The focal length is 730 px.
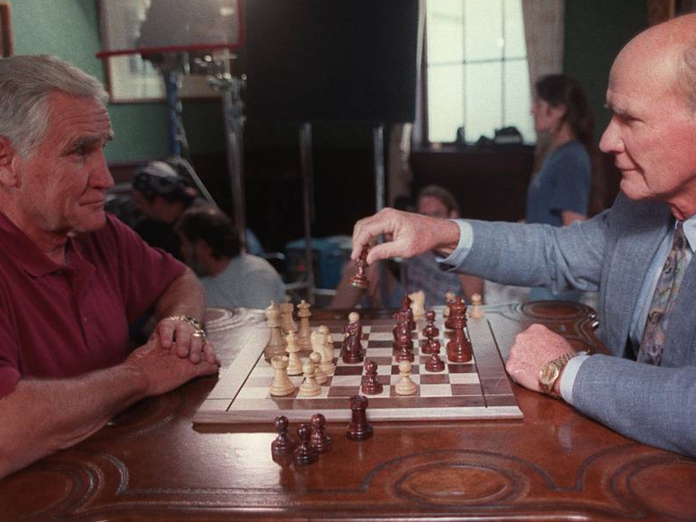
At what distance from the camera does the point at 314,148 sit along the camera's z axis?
7818mm

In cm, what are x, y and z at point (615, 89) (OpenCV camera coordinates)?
(58, -37, 160)

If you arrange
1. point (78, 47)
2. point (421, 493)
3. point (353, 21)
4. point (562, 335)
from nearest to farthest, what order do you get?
1. point (421, 493)
2. point (562, 335)
3. point (353, 21)
4. point (78, 47)

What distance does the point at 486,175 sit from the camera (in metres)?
6.68

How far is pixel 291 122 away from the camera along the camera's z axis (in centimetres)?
370

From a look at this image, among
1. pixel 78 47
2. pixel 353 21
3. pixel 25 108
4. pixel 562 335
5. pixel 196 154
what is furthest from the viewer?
pixel 196 154

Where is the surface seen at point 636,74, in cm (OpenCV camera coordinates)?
(60, -39, 153)

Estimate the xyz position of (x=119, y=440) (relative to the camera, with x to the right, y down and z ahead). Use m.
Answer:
(-0.46, 0.36, 1.47)

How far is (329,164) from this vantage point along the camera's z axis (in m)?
7.74

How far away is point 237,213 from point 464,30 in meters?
3.63

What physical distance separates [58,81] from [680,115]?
1.38 meters

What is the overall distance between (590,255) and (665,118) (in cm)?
60

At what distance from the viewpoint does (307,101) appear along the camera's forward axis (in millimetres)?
3653

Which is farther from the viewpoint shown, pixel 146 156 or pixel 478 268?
pixel 146 156

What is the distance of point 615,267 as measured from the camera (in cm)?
186

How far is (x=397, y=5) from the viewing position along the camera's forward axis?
3.46 m

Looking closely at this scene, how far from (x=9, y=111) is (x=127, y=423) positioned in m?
0.76

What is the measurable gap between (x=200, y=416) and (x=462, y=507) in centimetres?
62

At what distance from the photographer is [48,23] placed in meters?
5.29

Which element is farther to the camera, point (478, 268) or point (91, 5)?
point (91, 5)

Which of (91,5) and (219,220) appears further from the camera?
(91,5)

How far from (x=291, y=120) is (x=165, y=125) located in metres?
3.38

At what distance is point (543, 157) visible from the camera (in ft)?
20.0
